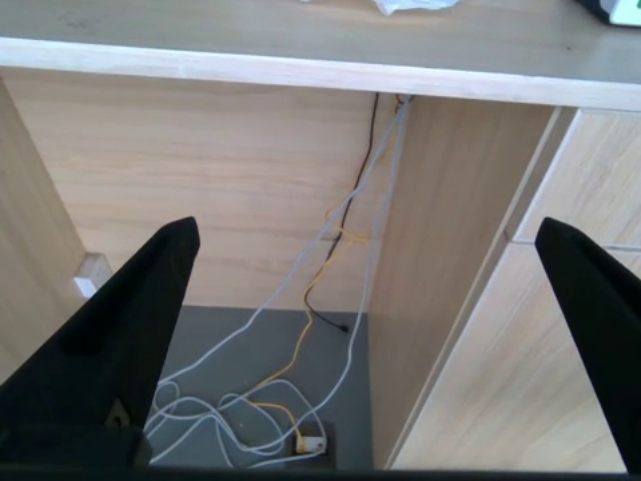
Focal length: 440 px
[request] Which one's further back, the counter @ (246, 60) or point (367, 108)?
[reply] Point (367, 108).
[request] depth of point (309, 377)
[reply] About 1175 millimeters.
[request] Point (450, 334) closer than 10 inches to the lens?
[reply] No.
